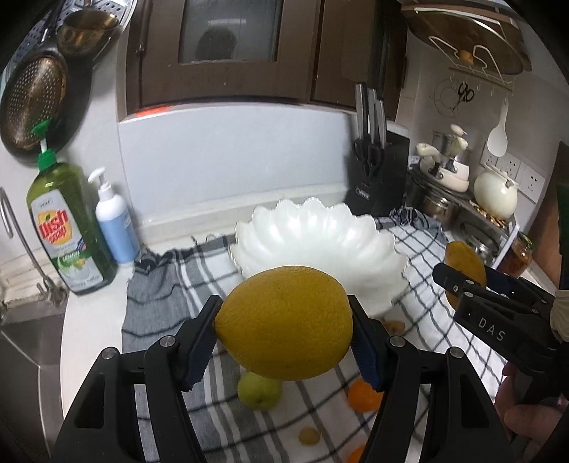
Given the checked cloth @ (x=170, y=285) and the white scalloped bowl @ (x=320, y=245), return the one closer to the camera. the checked cloth
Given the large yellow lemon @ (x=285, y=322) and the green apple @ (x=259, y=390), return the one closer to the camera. the large yellow lemon
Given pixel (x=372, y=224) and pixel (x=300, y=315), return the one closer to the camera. pixel (x=300, y=315)
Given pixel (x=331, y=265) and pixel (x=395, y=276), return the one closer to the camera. pixel (x=395, y=276)
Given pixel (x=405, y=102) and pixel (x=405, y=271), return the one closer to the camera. pixel (x=405, y=271)
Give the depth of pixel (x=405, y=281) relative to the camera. 282 mm
